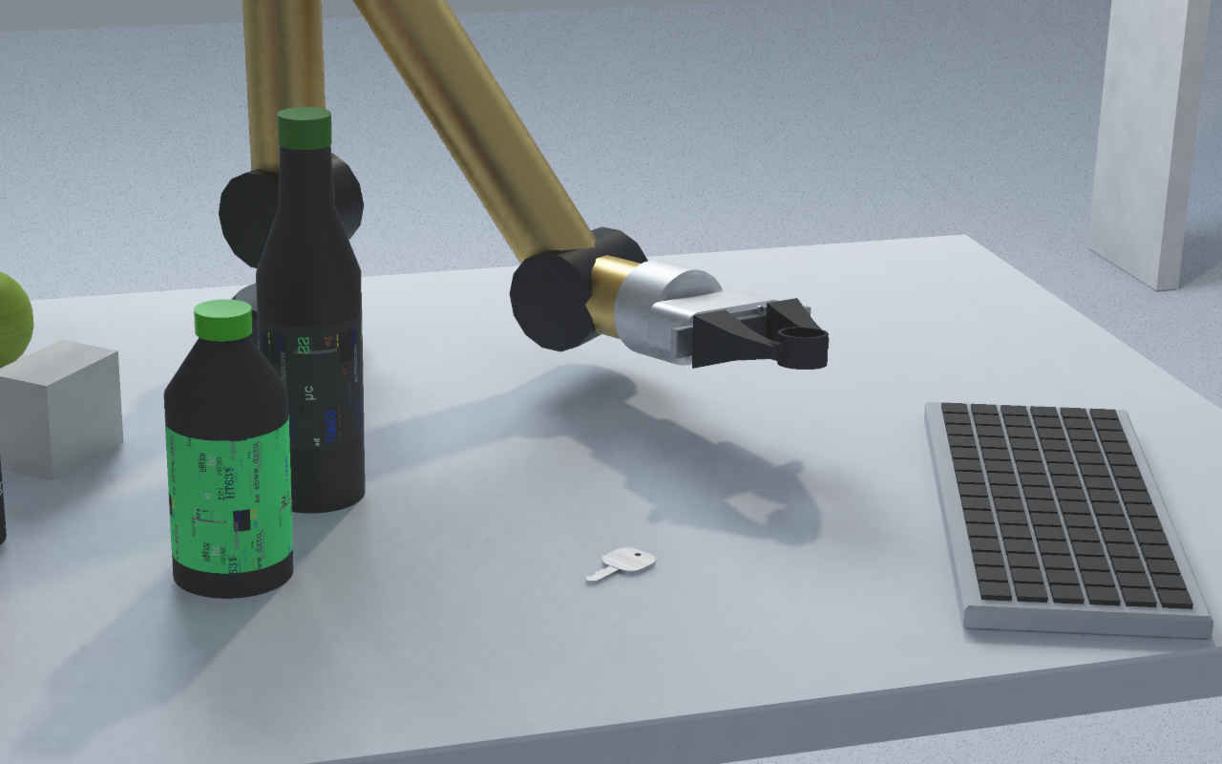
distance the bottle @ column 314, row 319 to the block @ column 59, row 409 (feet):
0.6
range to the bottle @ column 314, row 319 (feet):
4.3
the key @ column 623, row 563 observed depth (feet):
4.2
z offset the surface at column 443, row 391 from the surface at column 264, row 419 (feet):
1.1
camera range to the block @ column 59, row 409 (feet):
4.5
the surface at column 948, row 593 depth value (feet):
4.1
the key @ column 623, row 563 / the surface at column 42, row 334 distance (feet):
1.8
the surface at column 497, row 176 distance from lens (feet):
5.0
